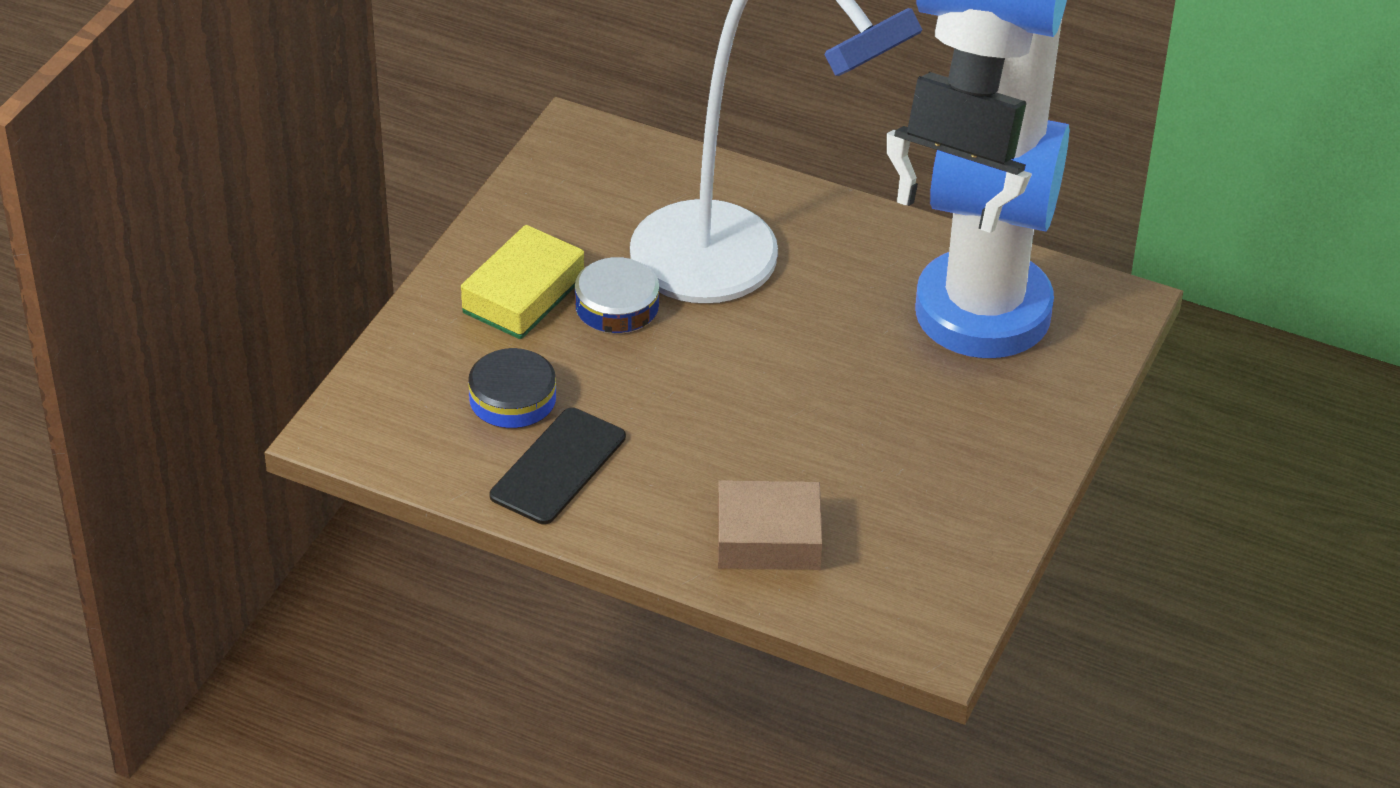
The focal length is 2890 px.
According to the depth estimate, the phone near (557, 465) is 9.1 feet from the camera.
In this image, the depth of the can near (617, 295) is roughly 9.5 feet.
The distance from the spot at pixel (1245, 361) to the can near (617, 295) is 4.0 feet.
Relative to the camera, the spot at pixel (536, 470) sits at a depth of 9.1 feet.
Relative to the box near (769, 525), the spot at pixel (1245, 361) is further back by 3.7 feet.
